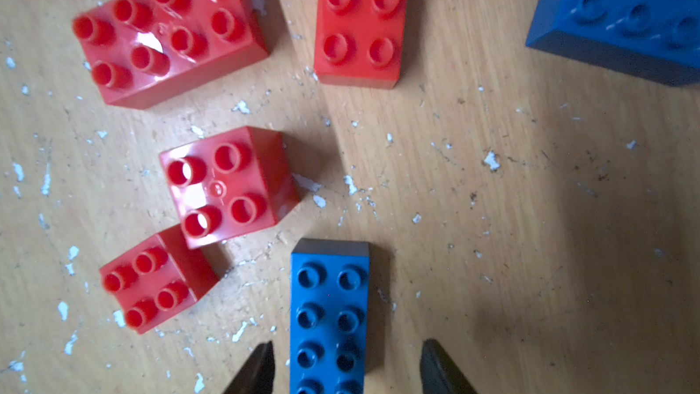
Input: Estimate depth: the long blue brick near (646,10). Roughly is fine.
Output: 96 millimetres.
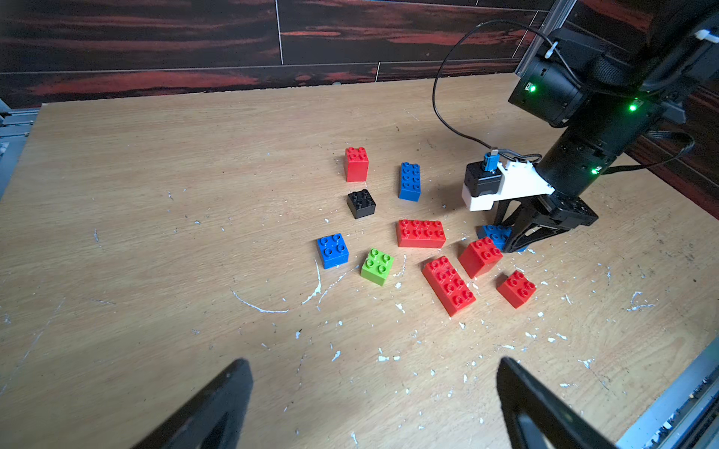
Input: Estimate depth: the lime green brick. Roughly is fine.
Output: 309 millimetres.
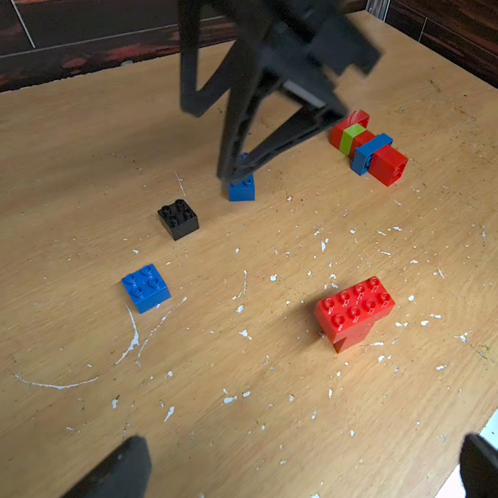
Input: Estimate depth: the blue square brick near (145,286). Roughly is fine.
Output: 302 millimetres.
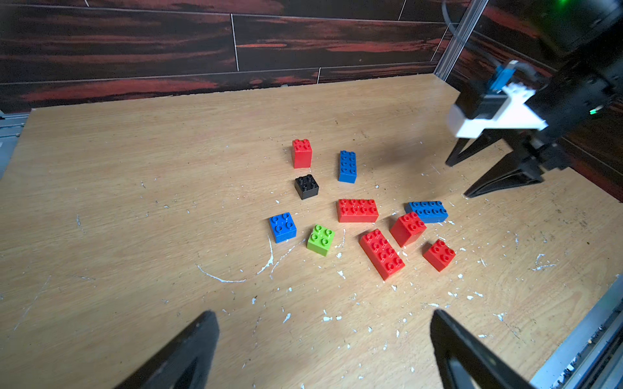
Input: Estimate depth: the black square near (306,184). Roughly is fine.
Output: 366 millimetres.
